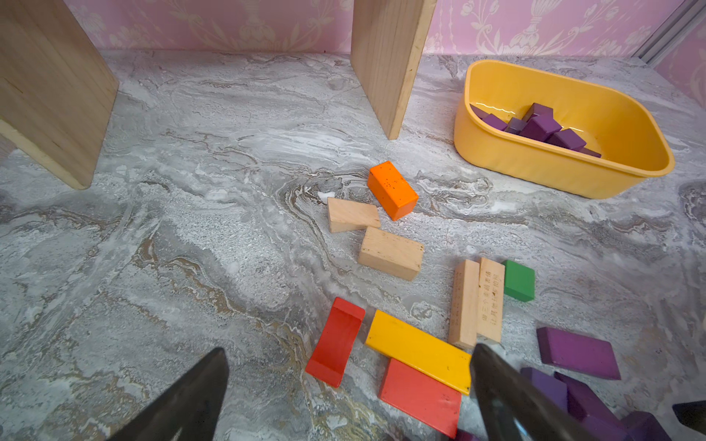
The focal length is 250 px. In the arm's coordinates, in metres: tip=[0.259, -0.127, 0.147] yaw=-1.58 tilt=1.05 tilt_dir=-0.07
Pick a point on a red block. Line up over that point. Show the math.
Red block: at (420, 397)
Going straight down, the gripper lands at: (335, 372)
Gap right in the image ≈ 0.068 m
Gap up in the image ≈ -0.016 m
Image right, in the arm's axes = (cos(yaw), sin(yaw)) = (cos(-1.58), sin(-1.58)) = (-0.009, -1.000)
Image up, in the arm's axes = (-sin(yaw), cos(yaw)) = (1.000, -0.009)
Move = gap right × image right + gap up × image up = 0.068 × (-0.009, -1.000) + (-0.016) × (1.000, -0.009) = (-0.017, -0.068) m
Goal = tip + move = (0.259, -0.127) + (-0.017, -0.068) = (0.242, -0.195) m
Distance to move = √((-0.017)² + (-0.068)²) = 0.070 m
Lined up to begin with (within 0.02 m)? 0.070 ≥ 0.02, so no
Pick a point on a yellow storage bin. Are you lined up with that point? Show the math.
Yellow storage bin: at (535, 168)
Going straight down, the gripper lands at: (335, 372)
Gap right in the image ≈ 0.245 m
Gap up in the image ≈ 0.206 m
Image right, in the arm's axes = (cos(yaw), sin(yaw)) = (cos(-1.58), sin(-1.58)) = (-0.009, -1.000)
Image up, in the arm's axes = (-sin(yaw), cos(yaw)) = (1.000, -0.009)
Move = gap right × image right + gap up × image up = 0.245 × (-0.009, -1.000) + 0.206 × (1.000, -0.009) = (0.204, -0.247) m
Goal = tip + move = (0.259, -0.127) + (0.204, -0.247) = (0.463, -0.374) m
Distance to move = √(0.204² + (-0.247)²) = 0.320 m
Lined up (within 0.02 m)? 0.320 ≥ 0.02, so no
